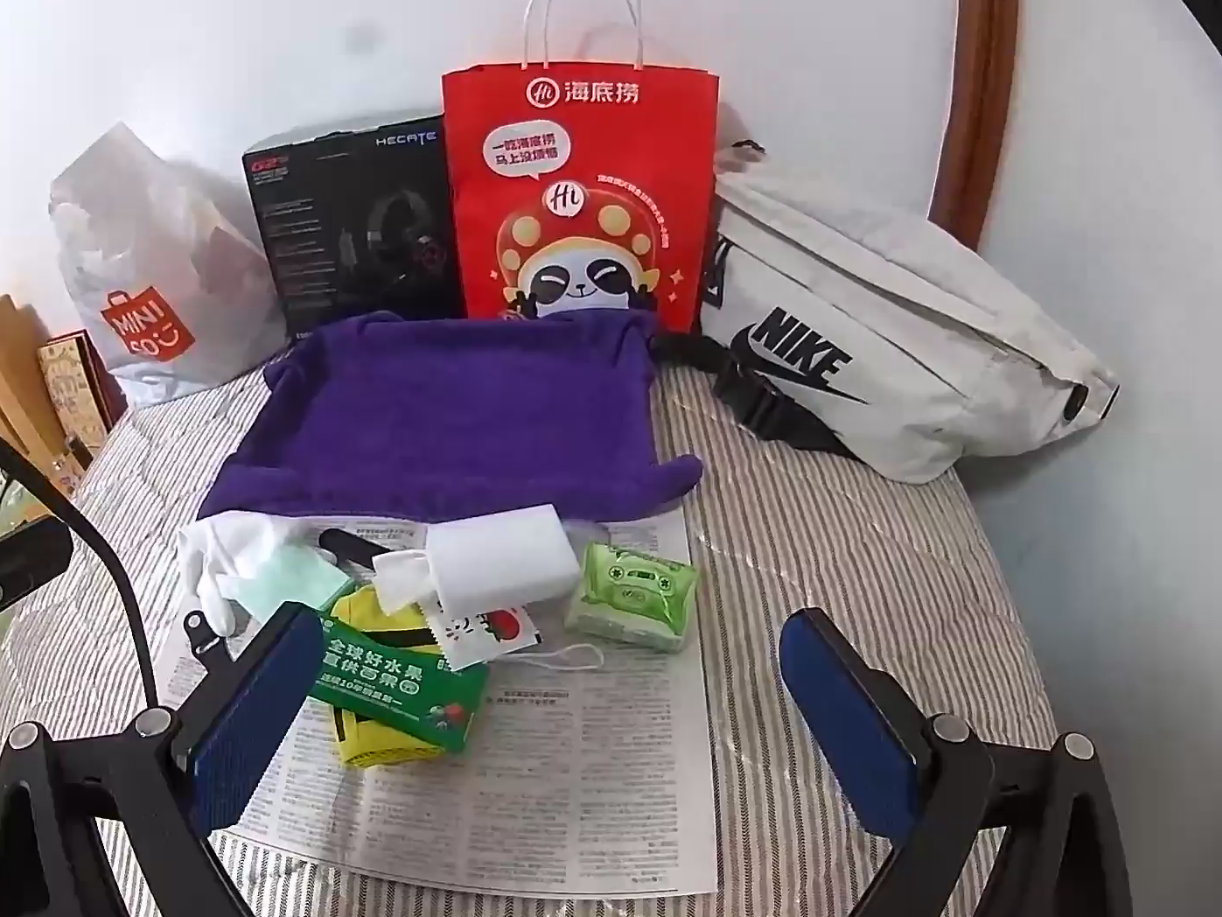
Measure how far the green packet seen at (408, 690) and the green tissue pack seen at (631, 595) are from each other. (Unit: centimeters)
14

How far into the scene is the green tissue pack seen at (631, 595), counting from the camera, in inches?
12

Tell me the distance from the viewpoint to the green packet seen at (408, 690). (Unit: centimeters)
27

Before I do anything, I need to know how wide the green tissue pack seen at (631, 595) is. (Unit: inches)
3

